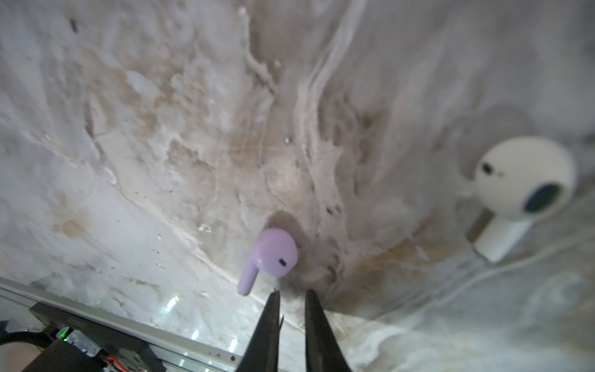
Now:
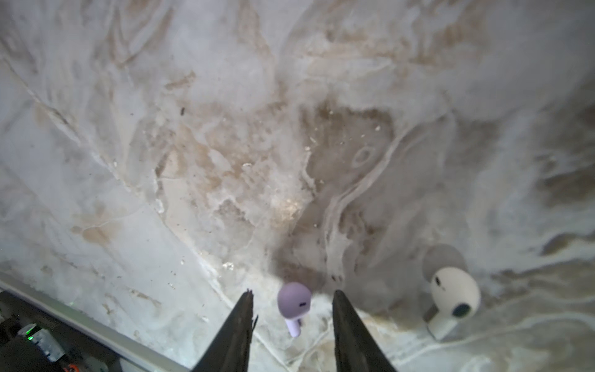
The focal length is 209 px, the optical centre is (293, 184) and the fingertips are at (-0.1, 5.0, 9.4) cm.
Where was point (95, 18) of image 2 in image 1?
out of view
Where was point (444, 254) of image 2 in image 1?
[493, 123]
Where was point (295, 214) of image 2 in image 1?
[257, 132]
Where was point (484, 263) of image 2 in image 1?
[570, 120]
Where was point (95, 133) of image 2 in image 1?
[11, 103]
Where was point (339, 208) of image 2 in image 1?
[313, 100]
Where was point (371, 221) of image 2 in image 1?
[365, 105]
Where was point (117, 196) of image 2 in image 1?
[68, 177]
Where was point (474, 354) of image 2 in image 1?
[553, 272]
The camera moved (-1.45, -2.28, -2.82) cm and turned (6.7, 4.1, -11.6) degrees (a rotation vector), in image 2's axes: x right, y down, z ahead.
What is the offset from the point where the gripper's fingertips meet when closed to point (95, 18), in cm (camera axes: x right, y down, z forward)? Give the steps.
In image 1: out of view, so can't triangulate
Estimated depth ≈ 9.8 cm
Right of the camera ≈ -9.2 cm
Down from the camera ≈ -7.3 cm
Offset = (right, down, depth) - fingertips = (-9.2, -7.3, 9.8) - (-0.1, 5.0, 9.4) = (-9.1, -12.3, 0.4) cm
Would the fingertips close on that exact spot? no
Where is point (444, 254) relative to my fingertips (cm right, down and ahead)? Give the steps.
In image 1: (493, 123)
Lens distortion: small, but non-square pixels can throw off triangulation
Estimated depth ≈ 7.9 cm
Right of the camera = (x - centre x) * depth / focal length = (444 - 293) * 7.9 / 209 = 5.7 cm
Down from the camera = (y - centre y) * depth / focal length = (254 - 184) * 7.9 / 209 = 2.6 cm
Offset = (right, down, depth) - fingertips = (5.7, 2.6, 7.9) - (-0.1, 5.0, 9.4) = (5.8, -2.4, -1.5) cm
Would the fingertips close on that exact spot? no
